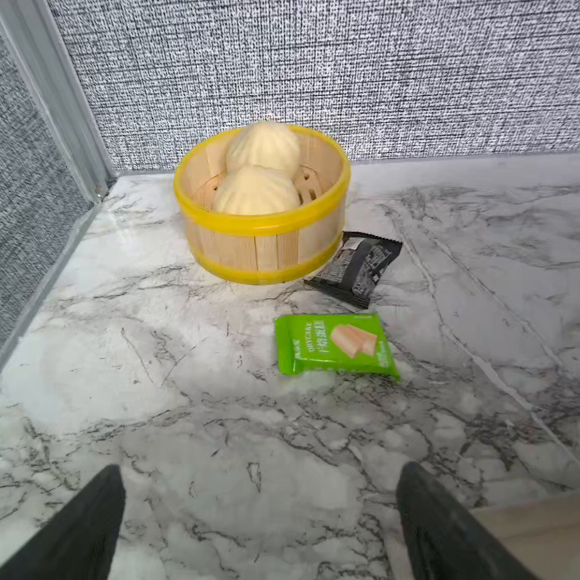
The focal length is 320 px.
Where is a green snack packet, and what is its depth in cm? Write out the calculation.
Position in the image: (335, 347)
Endpoints: (276, 346), (388, 346)
Apparent size = 388 − 276 = 112 px
Actual size ≈ 7.6 cm
Depth = focal length × actual size ÷ apparent size = 320 × 7.6 ÷ 112 = 21.7 cm
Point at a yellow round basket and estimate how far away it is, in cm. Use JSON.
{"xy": [262, 251], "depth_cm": 25.9}
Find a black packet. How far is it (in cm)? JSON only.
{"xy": [356, 268], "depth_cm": 25.7}
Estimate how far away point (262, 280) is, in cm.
28.0
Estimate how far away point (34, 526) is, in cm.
18.4
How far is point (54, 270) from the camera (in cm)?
31.5
